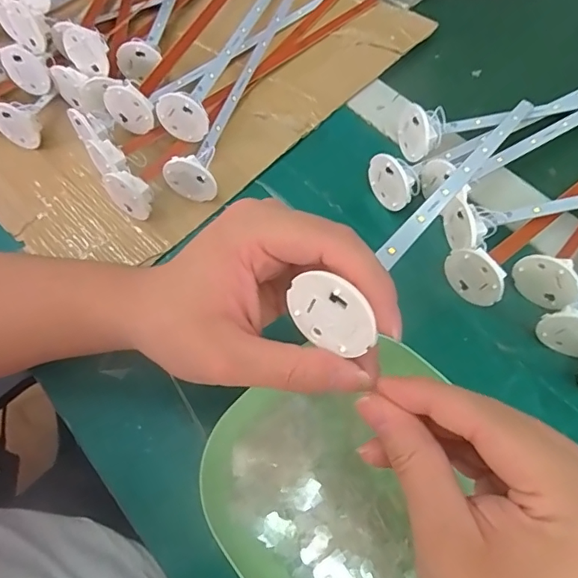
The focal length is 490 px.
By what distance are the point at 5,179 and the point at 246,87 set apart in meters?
0.20

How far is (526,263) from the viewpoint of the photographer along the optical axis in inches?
11.70

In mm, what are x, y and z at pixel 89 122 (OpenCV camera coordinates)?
(-146, -122, 360)

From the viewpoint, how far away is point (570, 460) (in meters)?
0.16

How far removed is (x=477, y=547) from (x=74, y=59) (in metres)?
0.42

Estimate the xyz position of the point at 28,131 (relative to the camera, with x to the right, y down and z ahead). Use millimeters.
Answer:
(-201, -121, 381)

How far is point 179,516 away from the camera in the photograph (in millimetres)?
276

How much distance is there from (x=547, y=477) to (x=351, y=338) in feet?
0.25

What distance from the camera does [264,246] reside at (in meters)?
0.19

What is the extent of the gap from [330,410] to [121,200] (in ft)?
0.67

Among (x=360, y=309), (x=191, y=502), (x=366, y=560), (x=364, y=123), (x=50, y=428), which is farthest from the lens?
(x=50, y=428)

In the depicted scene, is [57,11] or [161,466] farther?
[57,11]

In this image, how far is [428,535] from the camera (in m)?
0.17

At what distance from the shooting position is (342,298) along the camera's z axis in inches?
7.09

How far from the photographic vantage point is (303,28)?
1.425ft

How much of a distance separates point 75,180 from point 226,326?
0.25 metres

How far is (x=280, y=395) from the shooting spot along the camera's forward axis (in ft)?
0.94

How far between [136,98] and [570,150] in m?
0.33

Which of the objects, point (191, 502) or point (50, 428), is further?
point (50, 428)

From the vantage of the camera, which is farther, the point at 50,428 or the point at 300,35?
the point at 50,428

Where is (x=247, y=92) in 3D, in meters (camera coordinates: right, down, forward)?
(-0.033, -0.157, 0.397)

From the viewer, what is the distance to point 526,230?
32.3cm

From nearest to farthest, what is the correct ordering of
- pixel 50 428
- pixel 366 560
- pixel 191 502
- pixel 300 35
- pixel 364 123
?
pixel 366 560 → pixel 191 502 → pixel 364 123 → pixel 300 35 → pixel 50 428
